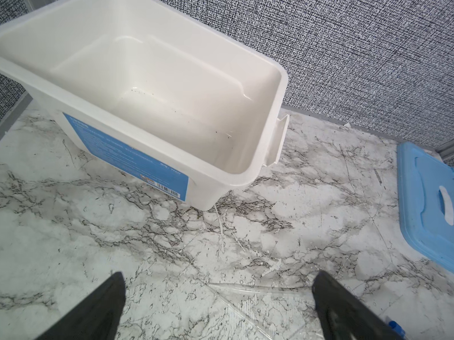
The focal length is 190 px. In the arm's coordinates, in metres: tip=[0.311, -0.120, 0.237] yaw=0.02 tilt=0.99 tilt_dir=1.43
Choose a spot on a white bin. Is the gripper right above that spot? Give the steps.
White bin: pixel (159, 95)
Going straight down, the gripper lands at: (179, 286)
Offset right in the picture ≈ -0.078 m
Offset up in the picture ≈ 0.360 m
Picture right, in the arm's axes = (cos(yaw), sin(yaw)) = (cos(0.02), sin(0.02)) = (1.000, 0.020)
Picture up, in the arm's axes = (-sin(yaw), cos(yaw)) = (-0.020, 1.000)
Move = offset right × picture right + offset up × picture up = -0.078 × (1.000, 0.020) + 0.360 × (-0.020, 1.000) = (-0.085, 0.358) m
Target = tip + move = (0.311, -0.120) + (-0.085, 0.358) = (0.226, 0.238) m
Length of the move = √((-0.085)² + 0.358²) = 0.368 m
Lined up (within 0.02 m)? 0.368 ≥ 0.02, so no
